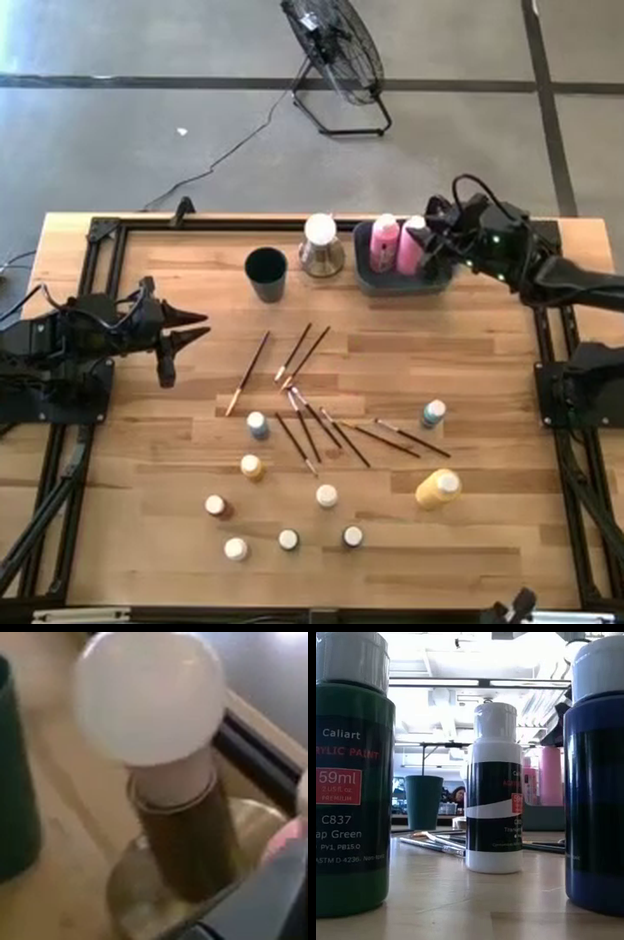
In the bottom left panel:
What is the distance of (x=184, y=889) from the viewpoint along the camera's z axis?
321 mm

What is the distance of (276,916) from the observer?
0.075 meters

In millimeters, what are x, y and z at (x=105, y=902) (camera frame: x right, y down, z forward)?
(-22, 59, 361)

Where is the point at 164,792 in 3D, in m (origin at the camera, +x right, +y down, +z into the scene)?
(0.005, 0.002, 0.279)

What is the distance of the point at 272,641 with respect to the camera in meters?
2.164

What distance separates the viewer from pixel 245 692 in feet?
6.398

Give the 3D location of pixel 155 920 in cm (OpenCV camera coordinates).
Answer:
(0.3, 6.2, 32.4)

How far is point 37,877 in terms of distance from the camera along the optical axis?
383mm

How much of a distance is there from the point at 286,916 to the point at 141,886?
266mm

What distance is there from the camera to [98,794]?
0.426 m

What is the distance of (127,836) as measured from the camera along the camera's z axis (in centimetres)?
39.3

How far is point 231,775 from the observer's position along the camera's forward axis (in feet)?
1.351

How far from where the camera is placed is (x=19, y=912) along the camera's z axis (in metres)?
0.367
